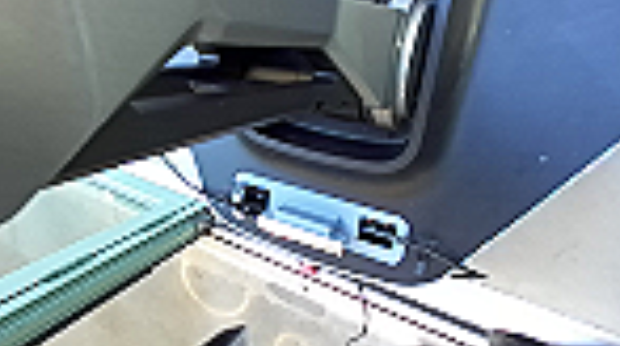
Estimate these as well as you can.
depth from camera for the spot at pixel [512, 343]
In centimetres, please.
About 9.0 centimetres from the camera.
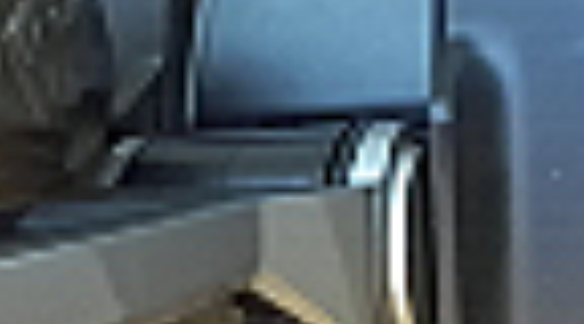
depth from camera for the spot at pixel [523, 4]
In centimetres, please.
About 42.1 centimetres from the camera.
